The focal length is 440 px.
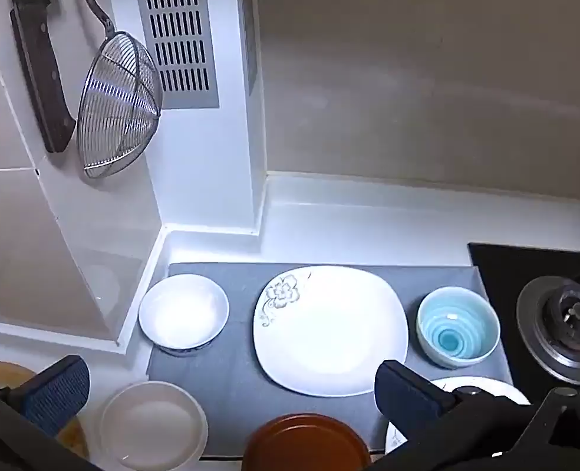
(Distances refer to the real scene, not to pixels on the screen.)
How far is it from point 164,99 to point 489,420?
52.4 centimetres

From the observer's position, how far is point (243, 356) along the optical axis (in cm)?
56.8

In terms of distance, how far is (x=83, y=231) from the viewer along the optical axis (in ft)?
1.37

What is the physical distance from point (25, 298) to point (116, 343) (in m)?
0.13

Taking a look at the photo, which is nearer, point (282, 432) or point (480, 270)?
point (282, 432)

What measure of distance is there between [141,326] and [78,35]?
35.2cm

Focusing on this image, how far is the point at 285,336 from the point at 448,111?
1.418ft

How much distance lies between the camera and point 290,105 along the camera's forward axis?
0.68 metres

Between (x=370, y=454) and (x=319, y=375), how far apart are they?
12.1 centimetres

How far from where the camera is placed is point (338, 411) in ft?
1.69

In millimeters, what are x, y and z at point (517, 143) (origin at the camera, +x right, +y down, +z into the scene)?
(400, -162, 687)

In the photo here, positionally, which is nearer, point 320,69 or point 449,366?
point 449,366

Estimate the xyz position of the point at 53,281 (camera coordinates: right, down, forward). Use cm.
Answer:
(-25.7, 4.9, 43.3)

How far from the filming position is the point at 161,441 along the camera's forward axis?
0.47 metres

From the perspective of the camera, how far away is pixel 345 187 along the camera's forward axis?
0.77 m

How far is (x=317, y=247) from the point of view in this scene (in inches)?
28.24

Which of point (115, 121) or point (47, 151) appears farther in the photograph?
point (115, 121)

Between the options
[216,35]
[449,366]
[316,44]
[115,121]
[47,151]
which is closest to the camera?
[47,151]

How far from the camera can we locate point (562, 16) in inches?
20.39

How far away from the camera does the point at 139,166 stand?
1.823ft

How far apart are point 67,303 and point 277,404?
0.28 m

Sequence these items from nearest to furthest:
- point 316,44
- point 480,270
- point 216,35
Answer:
point 216,35 < point 316,44 < point 480,270

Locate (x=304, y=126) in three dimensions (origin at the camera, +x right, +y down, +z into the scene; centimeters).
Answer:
(2.6, -17.6, 70.4)
